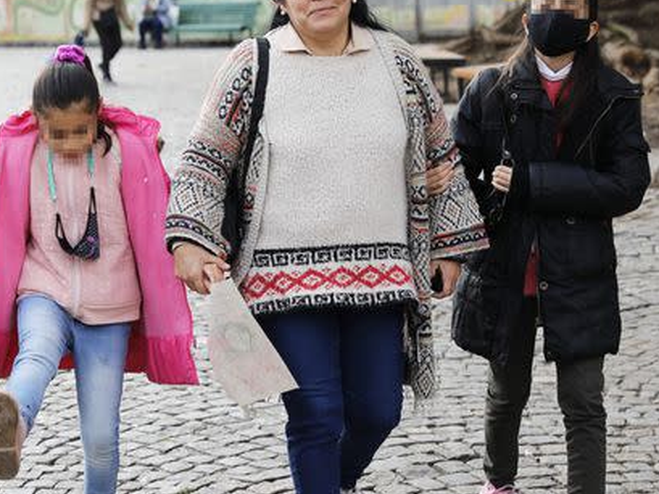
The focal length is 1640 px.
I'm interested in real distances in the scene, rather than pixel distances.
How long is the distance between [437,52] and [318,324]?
14968 millimetres

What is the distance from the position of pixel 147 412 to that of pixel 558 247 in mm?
2410

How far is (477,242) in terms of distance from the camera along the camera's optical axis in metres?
4.52

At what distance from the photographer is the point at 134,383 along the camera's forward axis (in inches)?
280

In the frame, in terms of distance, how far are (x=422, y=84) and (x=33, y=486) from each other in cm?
212

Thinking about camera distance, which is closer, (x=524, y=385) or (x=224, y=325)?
(x=224, y=325)

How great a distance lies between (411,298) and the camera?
4326 millimetres

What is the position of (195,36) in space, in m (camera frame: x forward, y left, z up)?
(32.54, 2.66, 4.20)

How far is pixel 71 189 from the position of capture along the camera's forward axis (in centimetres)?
452

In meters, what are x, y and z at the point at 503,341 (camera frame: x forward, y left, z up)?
(4.76, -0.50, -0.27)

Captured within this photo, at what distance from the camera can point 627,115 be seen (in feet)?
15.5

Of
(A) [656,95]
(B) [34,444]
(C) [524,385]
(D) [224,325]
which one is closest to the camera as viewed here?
(D) [224,325]

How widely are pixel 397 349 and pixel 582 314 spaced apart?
587mm

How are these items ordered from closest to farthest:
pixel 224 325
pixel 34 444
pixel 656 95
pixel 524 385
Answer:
pixel 224 325 < pixel 524 385 < pixel 34 444 < pixel 656 95

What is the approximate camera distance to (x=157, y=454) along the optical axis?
19.5ft

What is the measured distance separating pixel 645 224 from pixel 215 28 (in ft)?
73.3

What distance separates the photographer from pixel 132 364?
4.75 meters

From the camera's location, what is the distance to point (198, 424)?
635 centimetres

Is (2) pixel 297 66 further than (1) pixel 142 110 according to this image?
No

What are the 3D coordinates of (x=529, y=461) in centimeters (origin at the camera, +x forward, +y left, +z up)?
(579, -70, -75)

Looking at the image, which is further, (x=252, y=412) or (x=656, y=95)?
(x=656, y=95)

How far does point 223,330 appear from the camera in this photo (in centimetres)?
416

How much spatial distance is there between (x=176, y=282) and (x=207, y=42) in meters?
28.5
